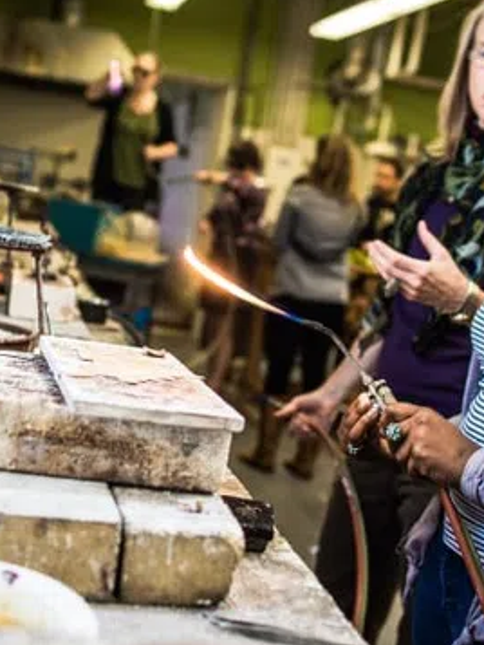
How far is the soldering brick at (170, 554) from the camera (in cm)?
93.2
